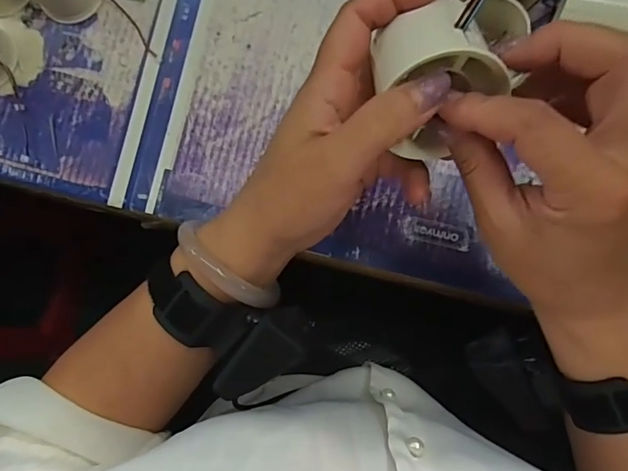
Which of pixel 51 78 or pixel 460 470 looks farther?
pixel 51 78

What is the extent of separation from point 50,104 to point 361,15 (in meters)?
0.28

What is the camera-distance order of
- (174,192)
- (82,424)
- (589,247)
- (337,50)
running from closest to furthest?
(589,247)
(337,50)
(82,424)
(174,192)

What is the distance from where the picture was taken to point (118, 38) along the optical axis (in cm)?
38.8

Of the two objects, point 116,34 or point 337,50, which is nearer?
point 337,50

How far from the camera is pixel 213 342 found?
26.7cm

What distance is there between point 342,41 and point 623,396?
22.6cm

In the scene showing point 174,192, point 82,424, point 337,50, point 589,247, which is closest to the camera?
point 589,247

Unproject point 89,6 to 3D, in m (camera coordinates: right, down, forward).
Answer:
(-0.183, -0.184, 0.386)

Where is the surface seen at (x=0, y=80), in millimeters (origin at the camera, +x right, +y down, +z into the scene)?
(-254, -124, 372)

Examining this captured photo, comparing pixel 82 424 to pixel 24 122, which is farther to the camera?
pixel 24 122

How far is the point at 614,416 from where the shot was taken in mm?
255

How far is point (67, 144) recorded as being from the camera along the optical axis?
0.37m

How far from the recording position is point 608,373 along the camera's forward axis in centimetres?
25.0

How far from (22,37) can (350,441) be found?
1.320 ft

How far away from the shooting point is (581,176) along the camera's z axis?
19.7cm

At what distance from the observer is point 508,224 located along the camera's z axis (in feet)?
0.73

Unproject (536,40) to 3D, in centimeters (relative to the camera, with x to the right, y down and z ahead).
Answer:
(8.6, -7.5, 20.4)

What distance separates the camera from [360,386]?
0.33 metres

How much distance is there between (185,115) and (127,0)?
0.352 feet

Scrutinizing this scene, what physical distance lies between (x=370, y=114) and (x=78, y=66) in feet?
0.96

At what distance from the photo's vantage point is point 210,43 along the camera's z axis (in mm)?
384

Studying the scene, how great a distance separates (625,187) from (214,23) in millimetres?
315
